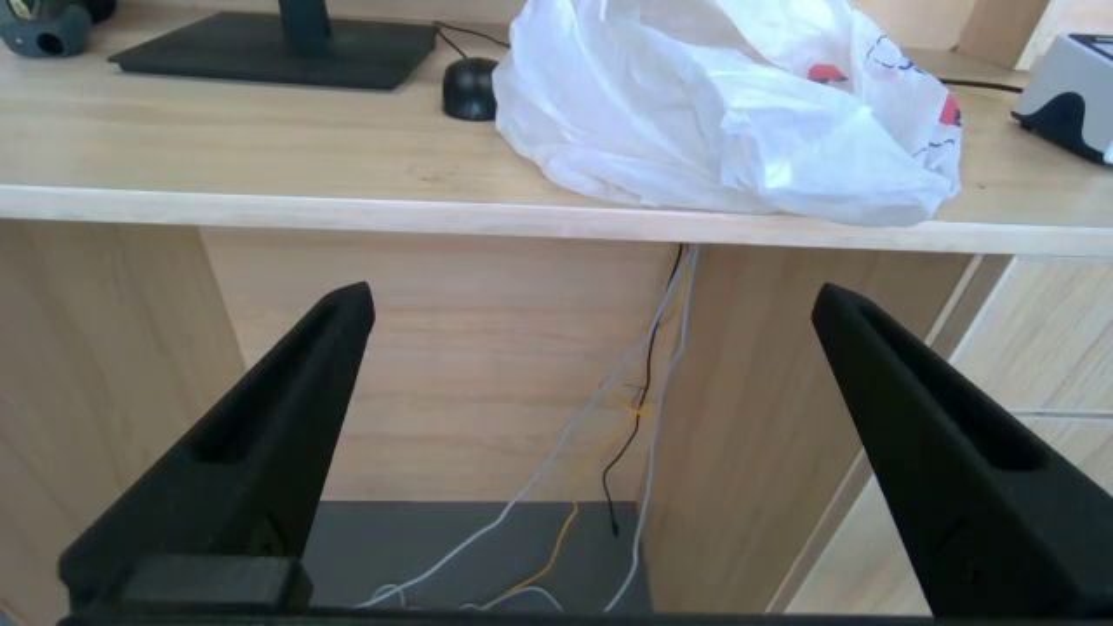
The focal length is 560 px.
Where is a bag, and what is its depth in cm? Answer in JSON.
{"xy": [717, 105], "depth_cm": 21.8}
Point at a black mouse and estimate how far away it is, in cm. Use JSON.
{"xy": [470, 89], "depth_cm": 41.2}
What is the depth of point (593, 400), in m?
1.03
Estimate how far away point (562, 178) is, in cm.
32.5
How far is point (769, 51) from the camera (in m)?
0.47
